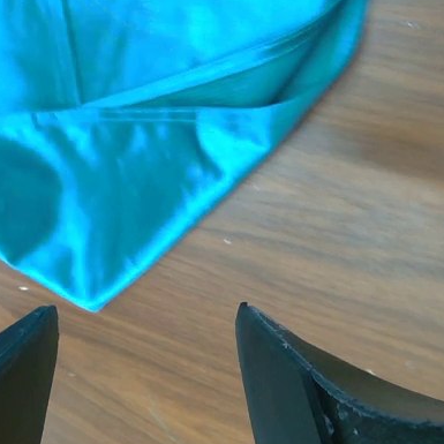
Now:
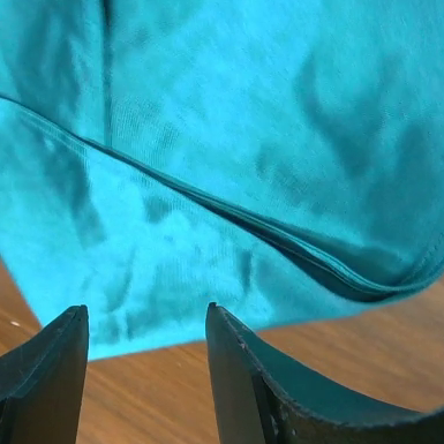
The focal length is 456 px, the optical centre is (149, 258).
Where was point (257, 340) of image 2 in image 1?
on the gripper
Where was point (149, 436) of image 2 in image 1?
[156, 366]
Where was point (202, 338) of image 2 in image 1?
[183, 232]
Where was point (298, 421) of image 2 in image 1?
on the gripper
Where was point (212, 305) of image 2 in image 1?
on the gripper
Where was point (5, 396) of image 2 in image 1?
on the gripper
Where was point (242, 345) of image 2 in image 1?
on the gripper
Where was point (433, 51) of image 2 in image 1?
out of view
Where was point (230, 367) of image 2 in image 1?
on the gripper
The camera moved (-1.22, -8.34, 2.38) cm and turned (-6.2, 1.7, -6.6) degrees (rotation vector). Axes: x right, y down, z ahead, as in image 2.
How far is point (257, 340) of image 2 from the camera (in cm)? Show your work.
Match in image 1: it moves with the camera, so can't triangulate
Depth by eye ≈ 10.9 cm
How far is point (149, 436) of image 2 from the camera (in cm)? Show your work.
Match in image 1: (156, 366)
Lens distortion: small
Without the rotation = (156, 366) rotated by (6.2, -1.7, 6.6) degrees = (133, 314)
Shift in y = 314 − 436 = -122 px
Pixels from centre = 314 − 258 = 56 px
Depth = (focal length × move down − pixels from centre × move ahead) ÷ shift = (456 × (-8.34) − 56 × 2.38) ÷ (-122) = (-3803.04 − 133.28) ÷ (-122) = -3936.32 ÷ (-122) = 32.3 cm
